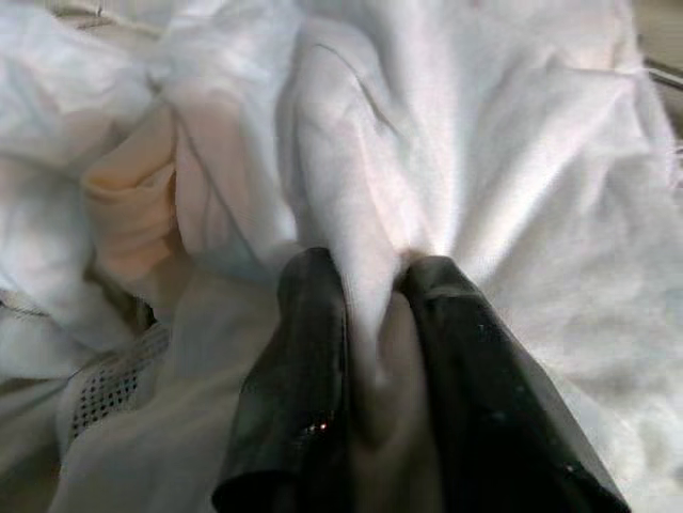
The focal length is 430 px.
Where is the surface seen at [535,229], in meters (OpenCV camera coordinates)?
(0.047, -0.005, 0.105)

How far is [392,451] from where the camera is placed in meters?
0.064

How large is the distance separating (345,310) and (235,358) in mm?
33

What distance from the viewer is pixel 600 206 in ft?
0.353

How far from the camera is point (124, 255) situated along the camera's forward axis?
0.397 feet

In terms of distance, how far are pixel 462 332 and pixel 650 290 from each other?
0.064 metres

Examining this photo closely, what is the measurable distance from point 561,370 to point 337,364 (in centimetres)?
5.7

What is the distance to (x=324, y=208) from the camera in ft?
0.296

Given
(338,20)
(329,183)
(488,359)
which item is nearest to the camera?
(488,359)

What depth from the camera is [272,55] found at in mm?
128

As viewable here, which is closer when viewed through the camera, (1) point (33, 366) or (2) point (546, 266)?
(2) point (546, 266)

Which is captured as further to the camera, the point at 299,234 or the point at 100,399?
the point at 100,399

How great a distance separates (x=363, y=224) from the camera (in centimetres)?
8.6

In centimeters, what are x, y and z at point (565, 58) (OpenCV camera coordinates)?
(6.3, -5.4, 12.2)

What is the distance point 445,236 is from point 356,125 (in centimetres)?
3.4

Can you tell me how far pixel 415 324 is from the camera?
7.5 centimetres

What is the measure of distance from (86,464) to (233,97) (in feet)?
0.305

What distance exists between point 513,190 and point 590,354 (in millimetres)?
41

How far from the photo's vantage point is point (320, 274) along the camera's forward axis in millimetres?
80

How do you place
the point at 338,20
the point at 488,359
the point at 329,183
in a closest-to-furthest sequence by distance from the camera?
1. the point at 488,359
2. the point at 329,183
3. the point at 338,20

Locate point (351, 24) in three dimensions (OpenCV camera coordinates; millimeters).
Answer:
(3, -65, 125)

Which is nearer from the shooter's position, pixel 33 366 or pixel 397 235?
pixel 397 235

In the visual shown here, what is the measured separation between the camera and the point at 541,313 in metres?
0.097
